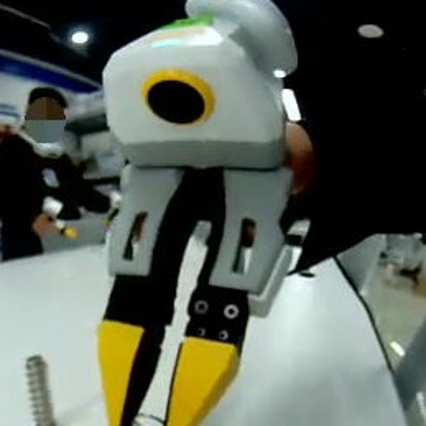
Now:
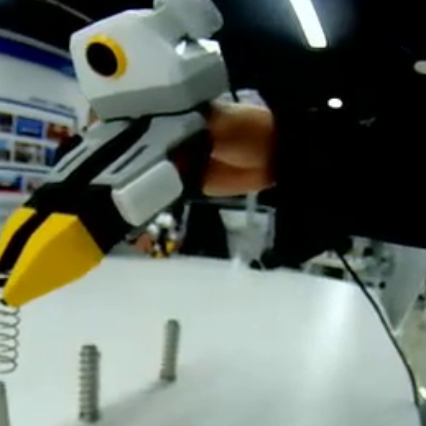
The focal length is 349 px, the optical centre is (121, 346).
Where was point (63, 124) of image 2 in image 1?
[5, 123]
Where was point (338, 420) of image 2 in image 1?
[309, 397]
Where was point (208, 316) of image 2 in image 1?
hidden
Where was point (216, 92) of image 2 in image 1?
moved
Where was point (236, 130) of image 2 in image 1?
moved
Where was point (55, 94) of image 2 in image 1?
out of view
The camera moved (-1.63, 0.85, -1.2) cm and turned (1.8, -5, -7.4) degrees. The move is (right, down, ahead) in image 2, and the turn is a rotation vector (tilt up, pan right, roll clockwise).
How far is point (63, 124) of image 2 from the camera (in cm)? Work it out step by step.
Match in image 1: (5, 123)
Lens distortion: too large to triangulate
Depth ≈ 231.2 cm
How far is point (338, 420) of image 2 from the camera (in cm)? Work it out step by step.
Match in image 1: (309, 397)
Lens distortion: too large to triangulate
Depth ≈ 26.2 cm
